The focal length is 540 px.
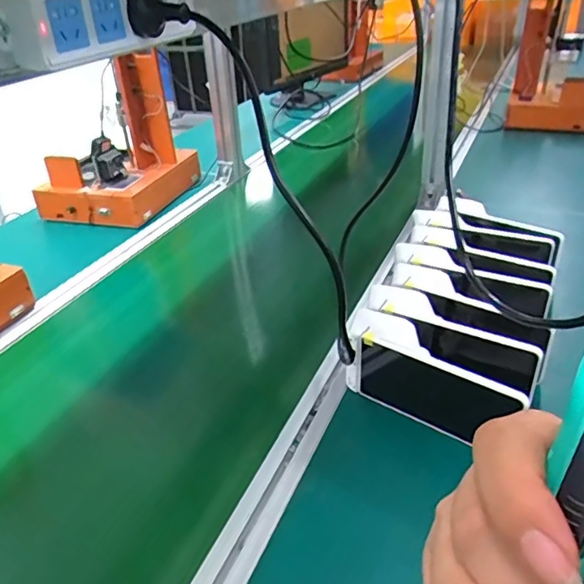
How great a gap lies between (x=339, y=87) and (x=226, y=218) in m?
0.904

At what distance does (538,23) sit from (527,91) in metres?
0.202

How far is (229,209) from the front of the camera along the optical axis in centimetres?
119.5

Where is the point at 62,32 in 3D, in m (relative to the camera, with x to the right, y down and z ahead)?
(-0.162, -0.183, 0.385)

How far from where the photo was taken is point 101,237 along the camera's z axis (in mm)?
1043

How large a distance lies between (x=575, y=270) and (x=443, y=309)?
31.2 centimetres

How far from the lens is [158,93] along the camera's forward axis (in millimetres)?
1019

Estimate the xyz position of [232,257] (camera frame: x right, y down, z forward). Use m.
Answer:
(-0.140, -0.081, 1.284)

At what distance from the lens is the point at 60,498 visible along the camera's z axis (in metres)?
0.895

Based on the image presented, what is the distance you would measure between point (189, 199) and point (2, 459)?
0.591m

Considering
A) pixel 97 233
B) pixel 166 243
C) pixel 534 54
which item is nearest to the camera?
pixel 97 233

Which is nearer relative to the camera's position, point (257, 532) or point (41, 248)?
point (257, 532)

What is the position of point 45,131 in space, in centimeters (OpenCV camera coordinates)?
(-94.1, -61.2, 208.0)

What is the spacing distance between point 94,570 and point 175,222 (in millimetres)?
644

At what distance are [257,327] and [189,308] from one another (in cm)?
18.3

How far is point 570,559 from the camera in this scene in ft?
0.452

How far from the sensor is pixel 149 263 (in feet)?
3.903

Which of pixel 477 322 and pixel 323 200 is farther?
pixel 323 200

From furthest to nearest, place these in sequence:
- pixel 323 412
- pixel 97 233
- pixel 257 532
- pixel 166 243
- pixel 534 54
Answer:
1. pixel 534 54
2. pixel 166 243
3. pixel 97 233
4. pixel 323 412
5. pixel 257 532

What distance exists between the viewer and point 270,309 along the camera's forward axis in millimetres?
1378

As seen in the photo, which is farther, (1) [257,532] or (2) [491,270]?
(2) [491,270]

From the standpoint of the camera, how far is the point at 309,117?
5.229ft

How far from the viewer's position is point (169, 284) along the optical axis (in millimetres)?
1246
